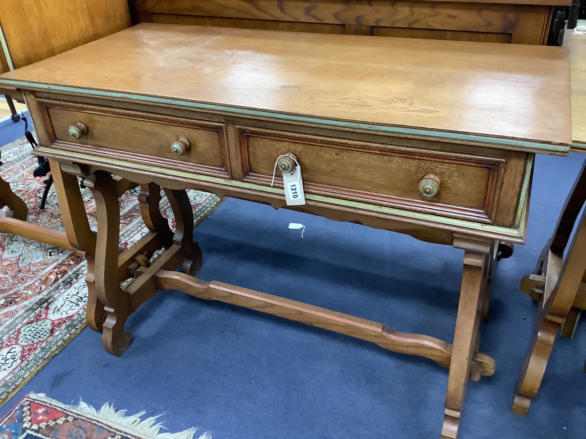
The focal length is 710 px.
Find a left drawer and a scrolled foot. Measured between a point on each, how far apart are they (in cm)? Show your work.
Left drawer: pixel (139, 136), depth: about 161.0 cm
Scrolled foot: pixel (115, 334), depth: about 205.3 cm
Difference in the image plane: about 54.9 cm
Depth difference = 205.3 - 161.0 = 44.3 cm
Straight-line distance = sqrt(difference in the image plane^2 + depth difference^2) = sqrt(54.9^2 + 44.3^2) = 70.5 cm
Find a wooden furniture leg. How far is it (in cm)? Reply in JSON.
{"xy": [108, 264], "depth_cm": 198.8}
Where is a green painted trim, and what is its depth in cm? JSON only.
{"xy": [282, 192], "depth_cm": 152.4}
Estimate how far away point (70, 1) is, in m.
1.805
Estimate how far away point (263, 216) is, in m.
2.747
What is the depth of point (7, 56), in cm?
169.7
